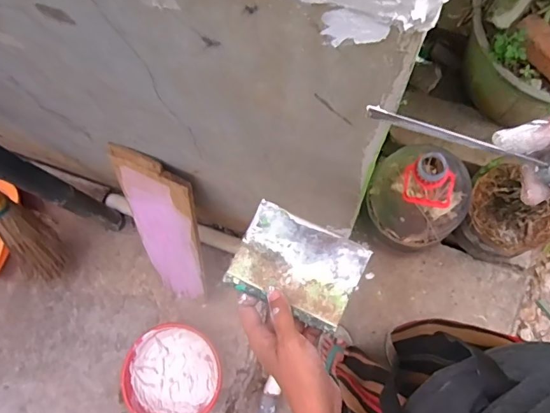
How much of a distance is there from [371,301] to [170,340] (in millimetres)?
548

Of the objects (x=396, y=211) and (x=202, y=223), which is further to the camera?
(x=202, y=223)

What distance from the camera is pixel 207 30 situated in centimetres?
33.3

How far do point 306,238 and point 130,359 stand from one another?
2.774 ft

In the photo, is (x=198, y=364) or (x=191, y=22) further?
(x=198, y=364)

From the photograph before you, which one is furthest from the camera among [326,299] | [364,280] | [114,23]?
[364,280]

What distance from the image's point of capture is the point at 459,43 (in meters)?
1.199

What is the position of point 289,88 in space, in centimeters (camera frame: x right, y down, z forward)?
(1.3, -9.6, 37.0)

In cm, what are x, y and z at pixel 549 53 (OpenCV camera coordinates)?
(56.2, -31.3, 91.4)

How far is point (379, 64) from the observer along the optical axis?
298mm

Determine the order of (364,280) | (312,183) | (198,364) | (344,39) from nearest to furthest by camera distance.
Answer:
(344,39) < (312,183) < (198,364) < (364,280)

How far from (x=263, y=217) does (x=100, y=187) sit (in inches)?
34.94

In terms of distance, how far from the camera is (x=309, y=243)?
424 millimetres

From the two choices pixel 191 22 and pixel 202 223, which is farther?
pixel 202 223

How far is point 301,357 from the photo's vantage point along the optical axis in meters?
0.363

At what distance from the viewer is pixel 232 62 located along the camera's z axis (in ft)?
1.195

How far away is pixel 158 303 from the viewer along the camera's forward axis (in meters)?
1.192

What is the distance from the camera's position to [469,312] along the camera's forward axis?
1.193 meters

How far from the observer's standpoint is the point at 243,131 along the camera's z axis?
496 mm

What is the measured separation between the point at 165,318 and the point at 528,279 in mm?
1048

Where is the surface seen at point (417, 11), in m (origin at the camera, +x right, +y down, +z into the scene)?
(0.075, -0.101, 0.236)

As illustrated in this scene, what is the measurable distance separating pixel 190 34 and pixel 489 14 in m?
0.879

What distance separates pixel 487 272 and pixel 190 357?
2.726 feet
